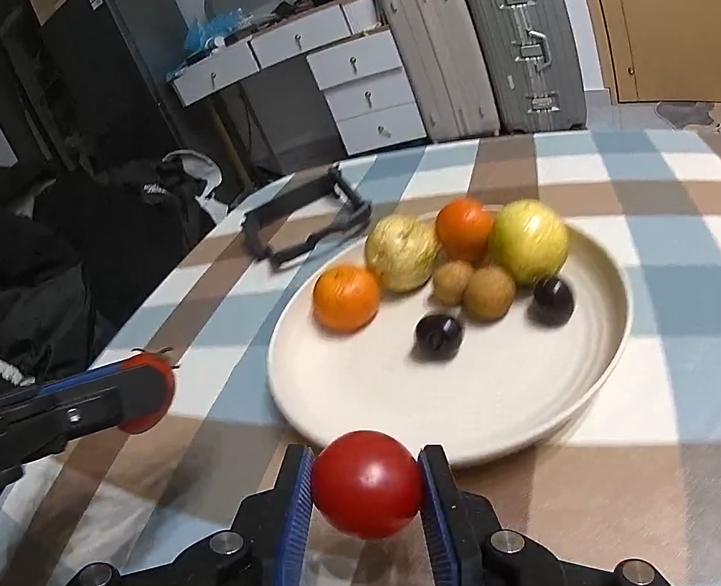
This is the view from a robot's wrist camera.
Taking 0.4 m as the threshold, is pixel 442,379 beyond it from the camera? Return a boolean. False
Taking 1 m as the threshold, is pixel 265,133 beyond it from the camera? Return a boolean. True
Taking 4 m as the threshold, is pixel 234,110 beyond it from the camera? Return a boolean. False
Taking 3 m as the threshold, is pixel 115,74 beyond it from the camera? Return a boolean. False
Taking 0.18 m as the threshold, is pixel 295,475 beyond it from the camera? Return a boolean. False
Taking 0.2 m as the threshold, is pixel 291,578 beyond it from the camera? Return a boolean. False
